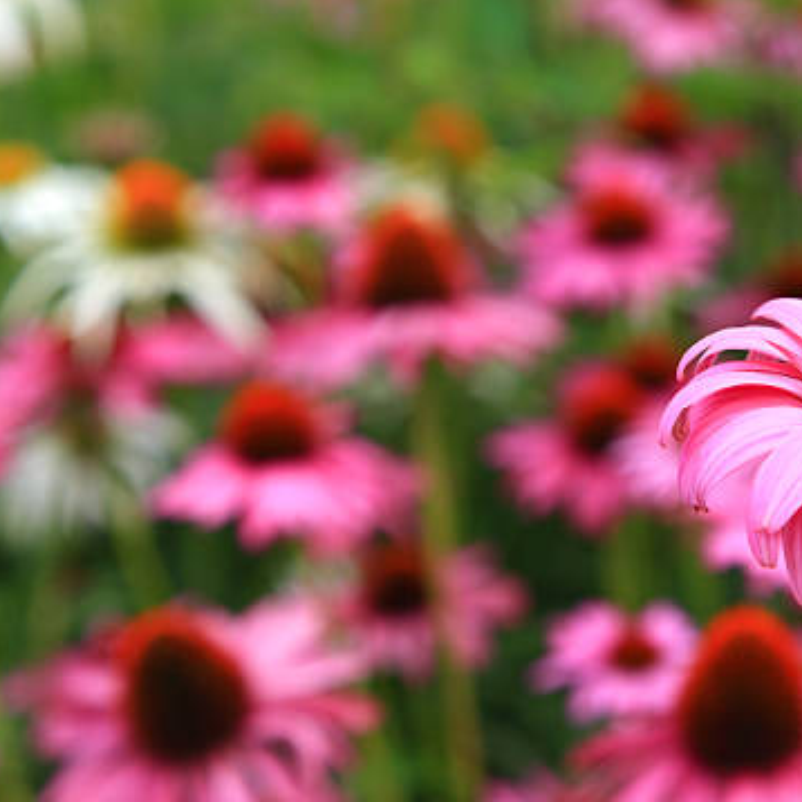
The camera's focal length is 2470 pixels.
Q: What's the depth of the white coneflower located at x=142, y=260 in this frame?
(A) 194.3 centimetres
(B) 94.4 centimetres
(C) 400.2 centimetres
A: B
